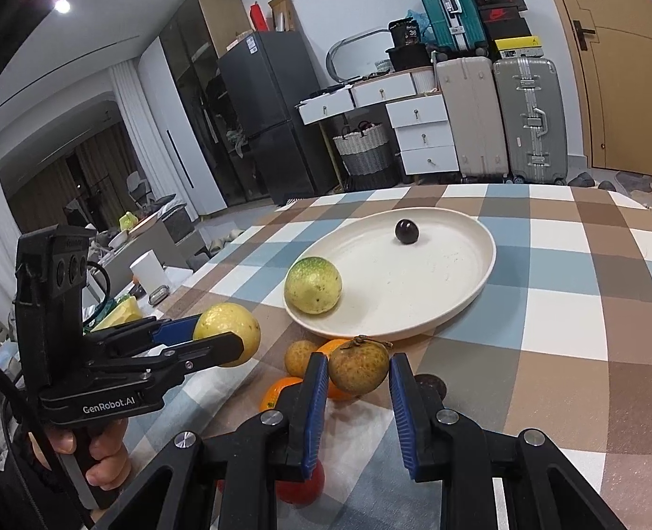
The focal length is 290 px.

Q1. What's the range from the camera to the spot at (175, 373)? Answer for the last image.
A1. 5.2 in.

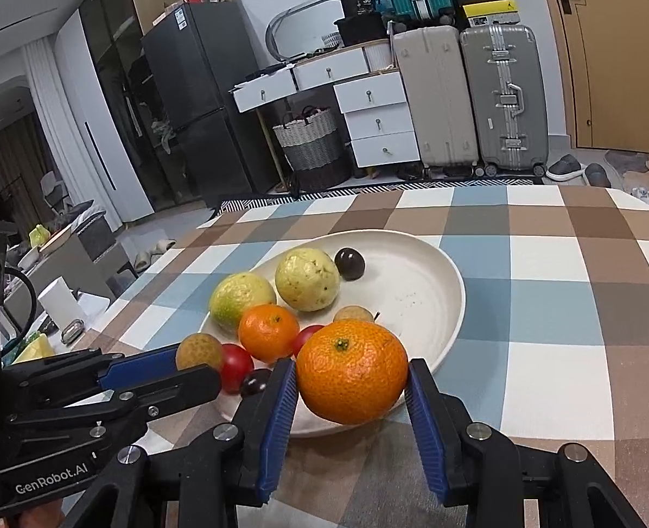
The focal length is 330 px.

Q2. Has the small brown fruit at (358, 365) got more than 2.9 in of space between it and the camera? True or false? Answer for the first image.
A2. True.

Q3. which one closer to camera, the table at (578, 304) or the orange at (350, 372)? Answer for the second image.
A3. The orange.

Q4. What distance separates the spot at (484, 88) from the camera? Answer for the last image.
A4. 50.2 in.

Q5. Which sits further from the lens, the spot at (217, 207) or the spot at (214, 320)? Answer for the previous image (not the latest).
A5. The spot at (217, 207).

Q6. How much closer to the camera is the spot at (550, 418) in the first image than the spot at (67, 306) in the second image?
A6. 21.1 in.

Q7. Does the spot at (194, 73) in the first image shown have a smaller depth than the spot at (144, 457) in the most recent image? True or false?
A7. False.

